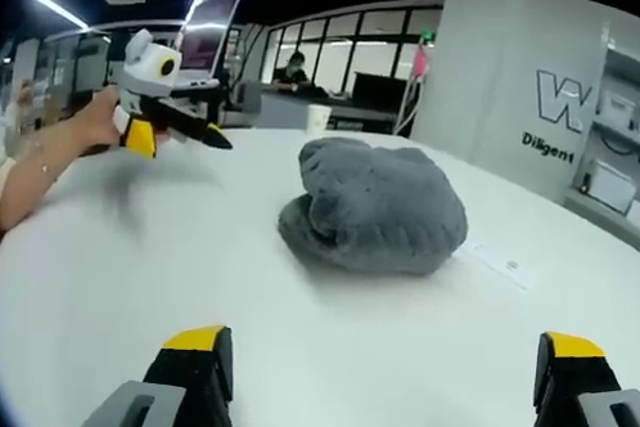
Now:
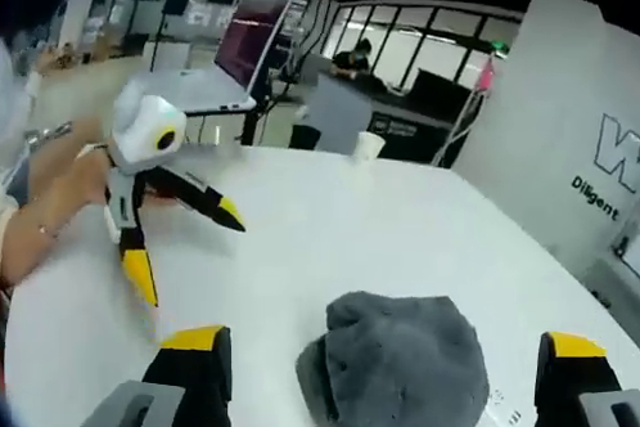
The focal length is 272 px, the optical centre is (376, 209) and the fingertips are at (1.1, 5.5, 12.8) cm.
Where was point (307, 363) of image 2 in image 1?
[291, 216]
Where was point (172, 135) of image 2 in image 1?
[172, 64]
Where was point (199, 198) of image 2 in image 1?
[191, 125]
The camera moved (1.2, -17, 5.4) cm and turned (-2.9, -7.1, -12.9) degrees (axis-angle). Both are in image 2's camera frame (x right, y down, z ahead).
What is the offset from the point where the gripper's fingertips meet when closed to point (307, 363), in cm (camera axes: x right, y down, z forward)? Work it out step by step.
Same point in image 1: (291, 216)
Lens distortion: too large to triangulate
Depth ~ 22.1 cm
Right of the camera ~ -6.4 cm
Down from the camera ~ 14.5 cm
Offset = (right, down, depth) - fingertips = (-6.4, 14.5, 22.1) - (1.1, 5.5, 12.8) = (-7.5, 9.0, 9.3) cm
Is that point where the fingertips would close? no
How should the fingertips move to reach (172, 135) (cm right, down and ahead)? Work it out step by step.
Same point in image 1: (172, 64)
Lens distortion: too large to triangulate
Depth ~ 19.6 cm
Right of the camera ~ -19.1 cm
Down from the camera ~ -7.0 cm
Offset = (right, down, depth) - fingertips = (-19.1, -7.0, 19.6) - (1.1, 5.5, 12.8) = (-20.2, -12.5, 6.8) cm
Is that point where the fingertips would close? no
